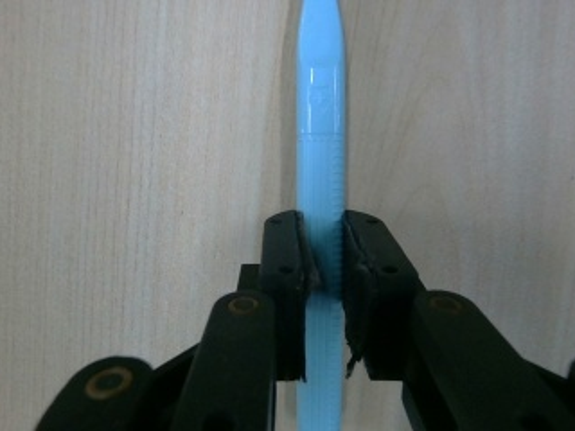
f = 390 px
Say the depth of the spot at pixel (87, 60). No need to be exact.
11 cm
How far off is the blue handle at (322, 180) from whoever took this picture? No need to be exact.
9 cm
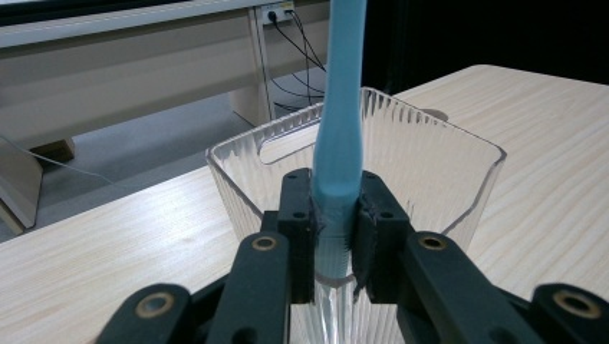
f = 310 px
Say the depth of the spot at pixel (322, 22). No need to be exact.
160 cm
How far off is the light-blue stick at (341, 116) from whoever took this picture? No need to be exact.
8 cm
